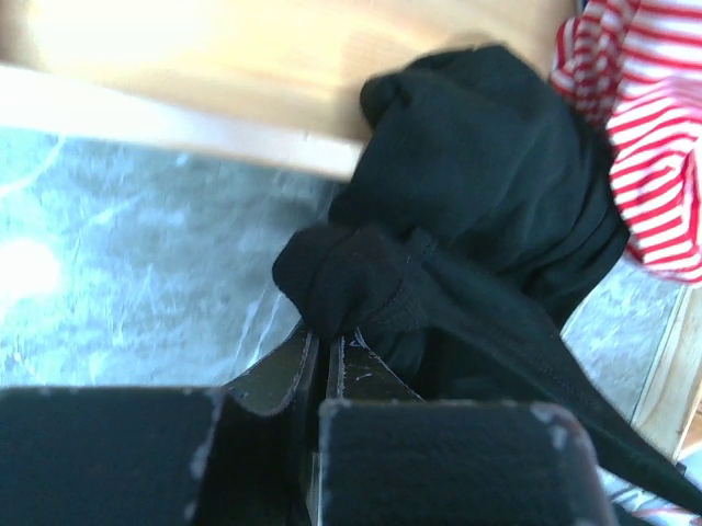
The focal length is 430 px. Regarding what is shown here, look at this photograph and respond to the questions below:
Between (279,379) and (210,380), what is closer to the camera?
(279,379)

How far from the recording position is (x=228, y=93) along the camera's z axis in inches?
7.78

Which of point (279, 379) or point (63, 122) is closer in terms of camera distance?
point (279, 379)

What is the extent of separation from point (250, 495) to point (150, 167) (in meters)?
0.18

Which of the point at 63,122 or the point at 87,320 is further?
the point at 87,320

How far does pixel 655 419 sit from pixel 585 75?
18.22 inches

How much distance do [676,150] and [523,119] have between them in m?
0.09

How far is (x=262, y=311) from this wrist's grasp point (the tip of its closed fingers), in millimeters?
108

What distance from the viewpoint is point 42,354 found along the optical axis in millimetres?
200

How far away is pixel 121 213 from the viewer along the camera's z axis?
197 millimetres

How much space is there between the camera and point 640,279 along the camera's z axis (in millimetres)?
442

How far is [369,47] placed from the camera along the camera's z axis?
222 mm

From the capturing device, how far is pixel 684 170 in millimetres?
230

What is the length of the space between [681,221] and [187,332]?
0.27 m

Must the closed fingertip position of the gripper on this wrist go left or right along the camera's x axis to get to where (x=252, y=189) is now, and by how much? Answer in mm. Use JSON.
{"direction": "left", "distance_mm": 44}

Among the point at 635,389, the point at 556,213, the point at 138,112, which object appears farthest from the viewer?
the point at 635,389

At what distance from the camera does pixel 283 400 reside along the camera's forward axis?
0.07 metres

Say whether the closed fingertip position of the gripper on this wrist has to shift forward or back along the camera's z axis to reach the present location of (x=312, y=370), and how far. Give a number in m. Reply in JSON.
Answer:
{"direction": "back", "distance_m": 0.061}

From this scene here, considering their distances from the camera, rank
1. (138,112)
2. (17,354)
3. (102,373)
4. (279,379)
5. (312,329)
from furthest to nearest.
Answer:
(102,373)
(17,354)
(138,112)
(312,329)
(279,379)

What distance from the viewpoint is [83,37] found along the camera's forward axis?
0.545 ft

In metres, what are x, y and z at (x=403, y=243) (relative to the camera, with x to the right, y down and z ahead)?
(0.026, -0.011, 0.212)

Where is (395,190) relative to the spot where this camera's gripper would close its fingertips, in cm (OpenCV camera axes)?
(2.7, -5.2, 4.5)

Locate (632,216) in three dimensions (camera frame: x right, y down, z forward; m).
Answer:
(0.158, -0.028, 0.237)

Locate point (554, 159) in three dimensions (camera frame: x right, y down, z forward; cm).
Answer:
(10.7, -5.6, 22.4)

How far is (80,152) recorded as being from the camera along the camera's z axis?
0.18 meters

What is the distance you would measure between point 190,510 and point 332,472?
0.01 meters

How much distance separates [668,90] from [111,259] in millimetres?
278
